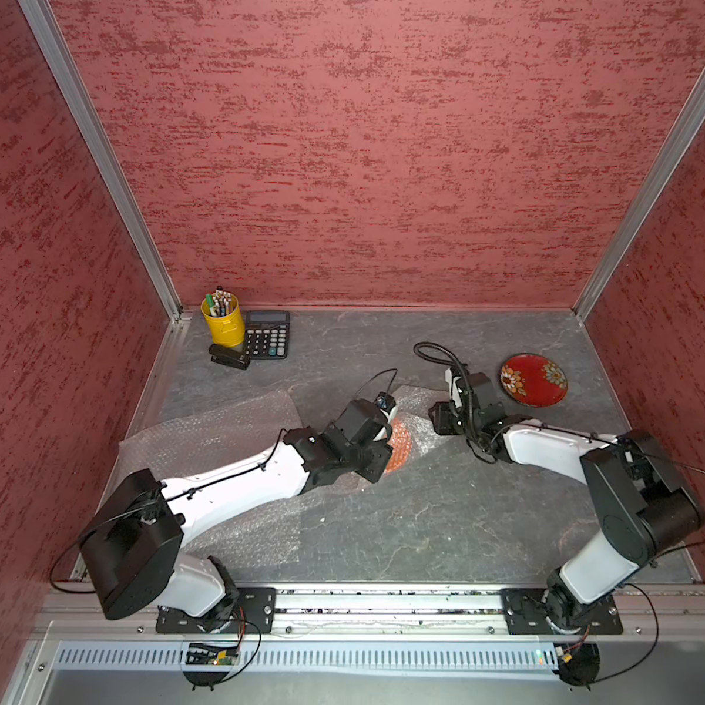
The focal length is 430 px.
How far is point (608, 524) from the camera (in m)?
0.500
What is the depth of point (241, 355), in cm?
109.5
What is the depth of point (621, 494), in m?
0.475
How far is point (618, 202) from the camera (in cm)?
101.0
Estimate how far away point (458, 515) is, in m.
0.868
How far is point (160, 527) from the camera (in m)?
0.421
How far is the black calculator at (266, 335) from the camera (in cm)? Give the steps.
Actual size ~ 12.8 cm
Edge pixels: (242, 335), (290, 335)
Size in the image = 290 - 242 = 48 px
Depth = focal length * actual size / size in the image = 430 * 12.8 / 48 = 114.7 cm
